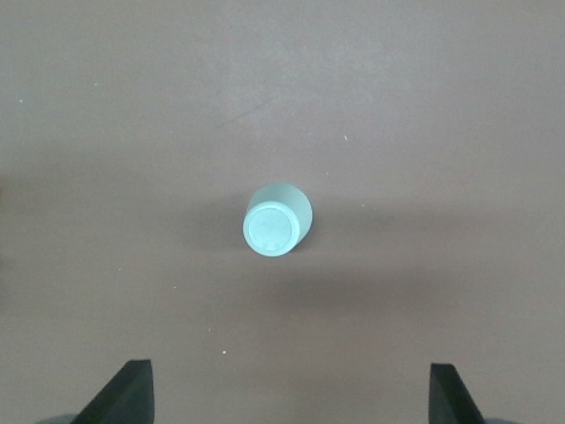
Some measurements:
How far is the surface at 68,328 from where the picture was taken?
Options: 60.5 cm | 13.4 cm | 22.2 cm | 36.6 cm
60.5 cm

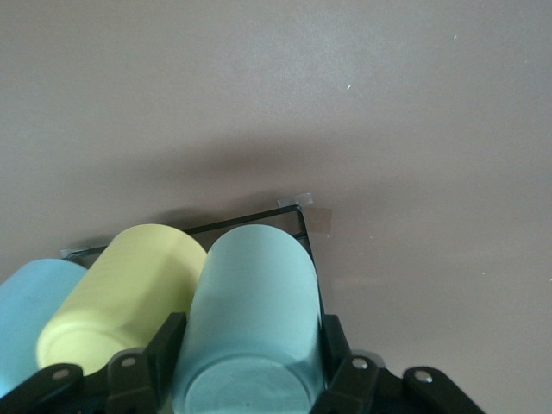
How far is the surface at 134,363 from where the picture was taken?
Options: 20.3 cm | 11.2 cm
11.2 cm

